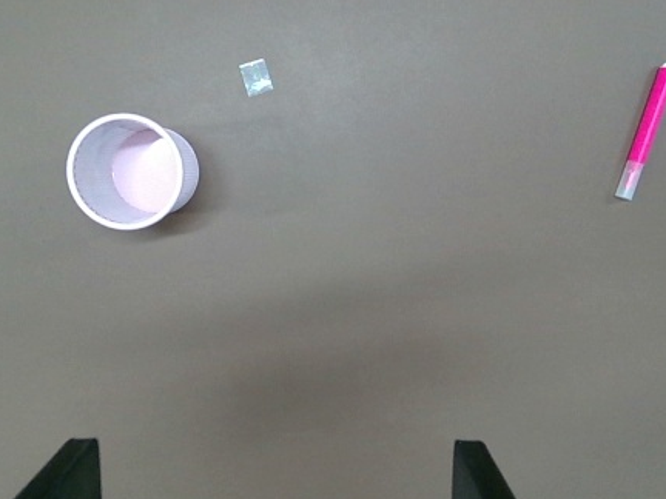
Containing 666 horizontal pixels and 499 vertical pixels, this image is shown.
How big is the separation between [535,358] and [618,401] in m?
0.097

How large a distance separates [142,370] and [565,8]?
0.521 metres

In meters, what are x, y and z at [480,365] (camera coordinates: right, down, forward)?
(0.143, 0.113, 0.588)

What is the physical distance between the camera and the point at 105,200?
49.4cm

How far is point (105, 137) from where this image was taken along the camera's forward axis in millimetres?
484

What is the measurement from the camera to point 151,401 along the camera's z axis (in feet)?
1.891

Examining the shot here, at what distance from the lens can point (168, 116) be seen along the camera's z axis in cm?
53.9

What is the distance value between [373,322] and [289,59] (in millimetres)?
259

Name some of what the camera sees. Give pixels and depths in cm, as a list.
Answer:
- small pale scrap [258, 79]: 53.9 cm

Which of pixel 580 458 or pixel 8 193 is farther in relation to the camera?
pixel 580 458

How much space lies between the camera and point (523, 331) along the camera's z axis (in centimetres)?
58.5

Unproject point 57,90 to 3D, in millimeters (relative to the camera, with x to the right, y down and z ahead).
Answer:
(-251, -145, 531)

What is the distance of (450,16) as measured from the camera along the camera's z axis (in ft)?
1.772

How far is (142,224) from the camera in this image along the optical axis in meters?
0.458

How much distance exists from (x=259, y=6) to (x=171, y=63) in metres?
0.095

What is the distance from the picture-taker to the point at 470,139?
55.7 cm

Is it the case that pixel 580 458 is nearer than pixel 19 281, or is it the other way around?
pixel 19 281
